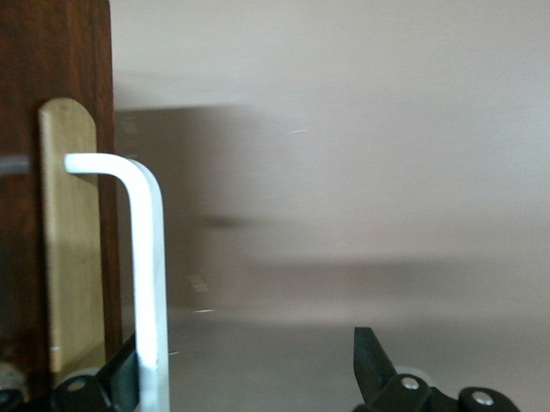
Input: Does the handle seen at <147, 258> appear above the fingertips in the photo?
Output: yes
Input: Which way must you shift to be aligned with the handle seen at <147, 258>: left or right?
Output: left
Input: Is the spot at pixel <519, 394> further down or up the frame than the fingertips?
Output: down
